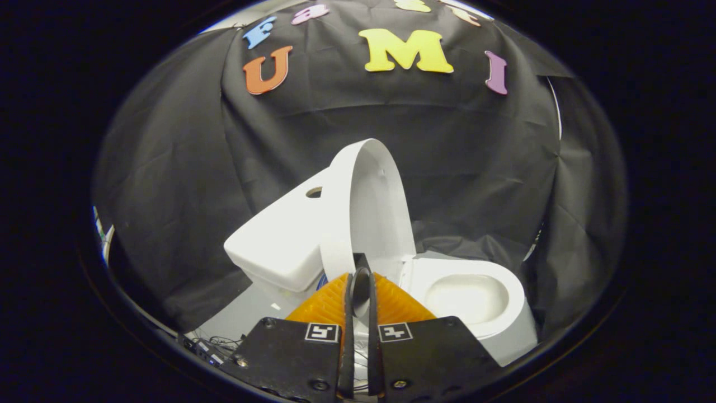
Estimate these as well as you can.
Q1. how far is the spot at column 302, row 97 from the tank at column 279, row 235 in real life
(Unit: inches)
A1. ~34.3 in

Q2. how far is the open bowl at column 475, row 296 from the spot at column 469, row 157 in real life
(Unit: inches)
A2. ~30.4 in

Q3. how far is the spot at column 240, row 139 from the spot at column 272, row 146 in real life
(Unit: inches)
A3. ~10.4 in

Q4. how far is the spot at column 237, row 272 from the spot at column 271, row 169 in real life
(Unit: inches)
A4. ~31.8 in

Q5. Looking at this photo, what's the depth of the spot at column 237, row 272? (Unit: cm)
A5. ~87.2 cm

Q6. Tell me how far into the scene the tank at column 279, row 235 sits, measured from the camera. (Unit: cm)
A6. ~20.8 cm

